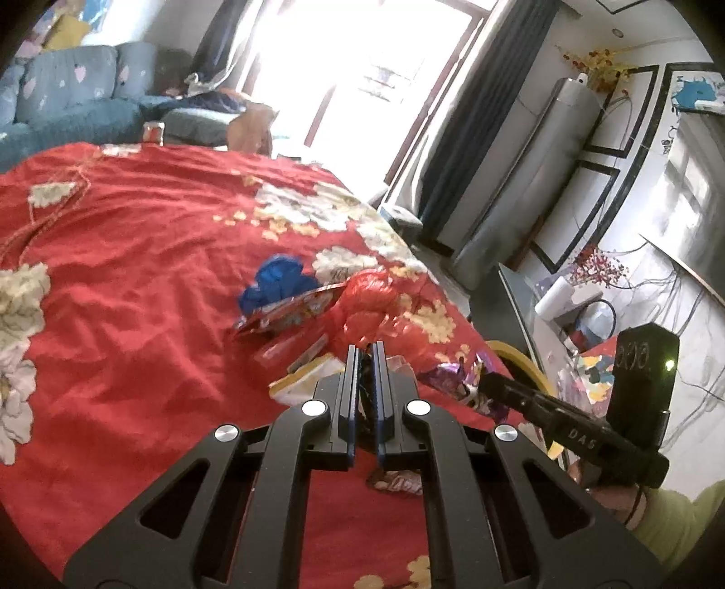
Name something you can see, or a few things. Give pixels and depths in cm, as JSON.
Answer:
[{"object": "blue bag", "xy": [277, 283], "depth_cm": 22.3}, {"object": "yellow-white wrapper", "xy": [299, 383], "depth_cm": 18.3}, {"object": "red flowered cloth", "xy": [136, 272], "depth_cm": 20.0}, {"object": "red snack packet", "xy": [290, 313], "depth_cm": 21.2}]

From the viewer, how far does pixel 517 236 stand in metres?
1.716

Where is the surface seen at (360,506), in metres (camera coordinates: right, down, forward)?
(-0.001, 0.146, 0.145)

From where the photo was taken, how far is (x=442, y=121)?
63.19 inches

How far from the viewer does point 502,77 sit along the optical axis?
4.442ft

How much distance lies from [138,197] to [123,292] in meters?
0.182

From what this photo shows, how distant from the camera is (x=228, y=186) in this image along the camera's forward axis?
40.8 cm

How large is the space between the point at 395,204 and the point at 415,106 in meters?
0.884

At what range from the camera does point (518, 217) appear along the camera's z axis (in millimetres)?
1629

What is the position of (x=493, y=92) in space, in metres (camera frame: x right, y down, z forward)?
(0.916, -1.366, 1.431)

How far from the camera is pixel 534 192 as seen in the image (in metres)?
1.507

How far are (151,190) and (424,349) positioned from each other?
1.324 feet

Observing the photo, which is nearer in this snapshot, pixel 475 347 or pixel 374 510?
pixel 374 510

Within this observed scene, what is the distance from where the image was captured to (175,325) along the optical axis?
0.185m

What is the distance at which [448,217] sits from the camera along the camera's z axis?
205.9 cm

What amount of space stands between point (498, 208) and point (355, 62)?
1696mm

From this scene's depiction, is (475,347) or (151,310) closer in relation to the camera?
(151,310)

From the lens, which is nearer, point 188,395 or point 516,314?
point 188,395
